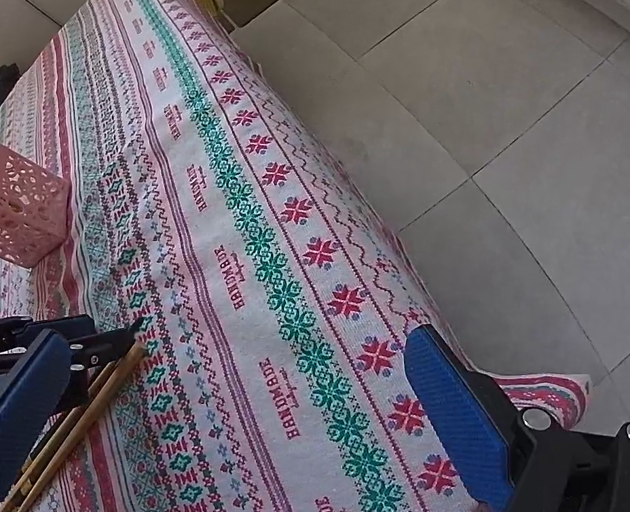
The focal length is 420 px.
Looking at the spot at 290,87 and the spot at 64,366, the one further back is the spot at 290,87.
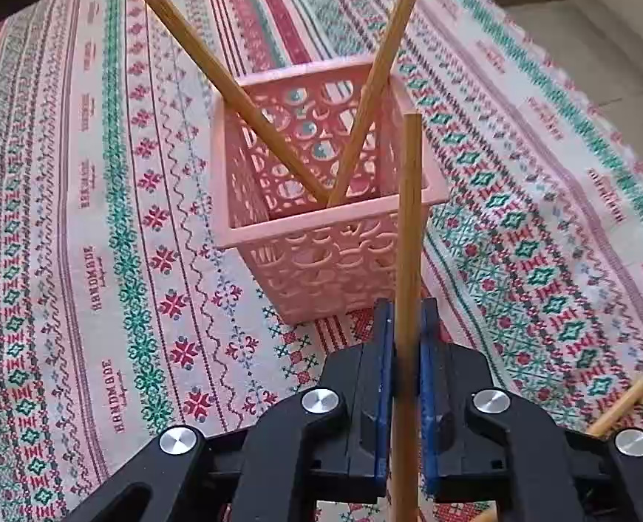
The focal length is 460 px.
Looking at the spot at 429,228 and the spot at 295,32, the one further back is the spot at 295,32.
